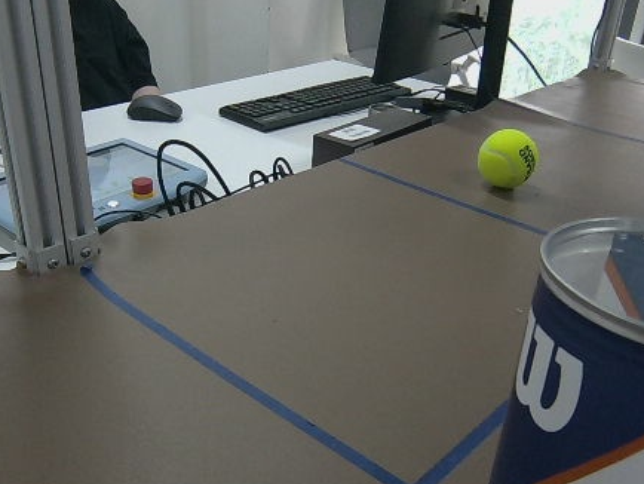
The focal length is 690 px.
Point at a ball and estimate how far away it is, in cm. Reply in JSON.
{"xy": [506, 153], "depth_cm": 78.5}
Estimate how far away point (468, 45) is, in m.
1.328
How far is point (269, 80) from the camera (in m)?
1.640
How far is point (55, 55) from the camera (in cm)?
53.7
